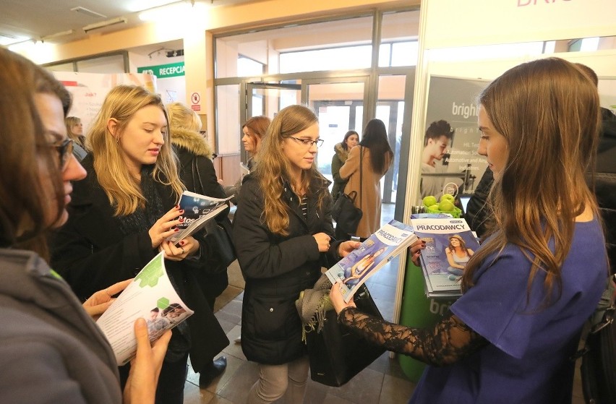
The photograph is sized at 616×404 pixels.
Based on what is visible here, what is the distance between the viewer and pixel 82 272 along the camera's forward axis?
3.89 feet

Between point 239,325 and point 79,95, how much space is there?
3450mm

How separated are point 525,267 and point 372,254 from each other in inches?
19.7

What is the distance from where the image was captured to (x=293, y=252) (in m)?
1.37

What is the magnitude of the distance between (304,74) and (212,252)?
176 inches

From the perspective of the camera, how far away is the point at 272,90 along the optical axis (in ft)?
20.0

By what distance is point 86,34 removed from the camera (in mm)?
7113

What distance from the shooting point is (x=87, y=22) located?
6.42 meters

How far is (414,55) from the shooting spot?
4.58m

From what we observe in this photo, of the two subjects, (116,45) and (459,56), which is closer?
(459,56)

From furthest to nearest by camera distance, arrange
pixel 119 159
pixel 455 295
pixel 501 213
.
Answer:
pixel 119 159, pixel 455 295, pixel 501 213

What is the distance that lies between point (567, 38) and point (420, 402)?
203 centimetres

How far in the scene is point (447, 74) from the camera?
206 centimetres

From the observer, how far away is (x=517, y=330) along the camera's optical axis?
2.37ft

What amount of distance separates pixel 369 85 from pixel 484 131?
13.8 ft

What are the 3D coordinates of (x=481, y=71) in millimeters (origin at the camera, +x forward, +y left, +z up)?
(2043, -1129, 848)

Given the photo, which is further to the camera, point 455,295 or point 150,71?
point 150,71

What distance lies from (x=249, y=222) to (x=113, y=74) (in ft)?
12.3

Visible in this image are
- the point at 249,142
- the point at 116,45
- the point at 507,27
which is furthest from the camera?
the point at 116,45

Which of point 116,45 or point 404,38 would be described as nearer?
point 404,38

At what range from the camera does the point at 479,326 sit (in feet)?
2.49

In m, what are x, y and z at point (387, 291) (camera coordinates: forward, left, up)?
(3.41, -0.86, -0.98)

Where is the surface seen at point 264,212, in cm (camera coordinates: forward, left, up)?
(139, 19, -5)
